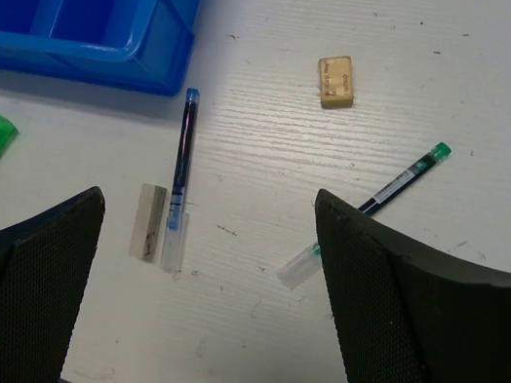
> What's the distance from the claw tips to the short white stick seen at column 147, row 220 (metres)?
0.144 m.
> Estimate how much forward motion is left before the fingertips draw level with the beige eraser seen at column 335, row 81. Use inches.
5.1 in.
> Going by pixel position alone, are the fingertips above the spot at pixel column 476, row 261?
Yes.
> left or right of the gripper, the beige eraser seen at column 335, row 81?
Right.
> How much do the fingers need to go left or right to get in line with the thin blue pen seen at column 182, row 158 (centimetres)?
2.7 cm to the left.
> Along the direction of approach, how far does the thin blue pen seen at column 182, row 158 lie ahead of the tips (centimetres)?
10.3 cm.
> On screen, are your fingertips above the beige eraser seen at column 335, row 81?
No.
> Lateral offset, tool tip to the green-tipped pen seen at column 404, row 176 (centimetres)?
12.4 cm to the right.
